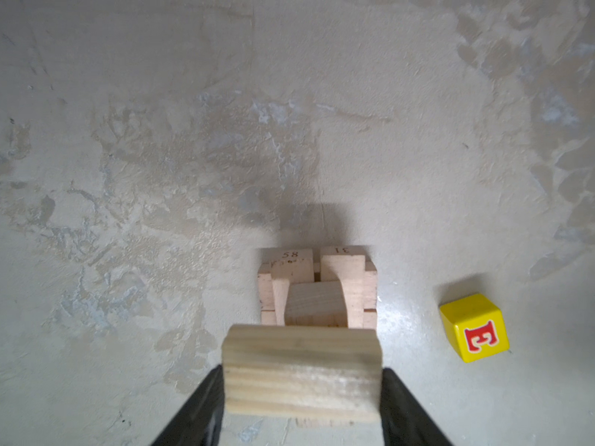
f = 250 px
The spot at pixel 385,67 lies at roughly 14.0 centimetres from the camera.
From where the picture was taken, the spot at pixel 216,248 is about 17.3 centimetres away.
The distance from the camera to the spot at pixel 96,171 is 16.6 centimetres.
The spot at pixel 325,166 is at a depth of 15.5 centimetres.
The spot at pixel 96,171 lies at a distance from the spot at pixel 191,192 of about 6.4 centimetres.
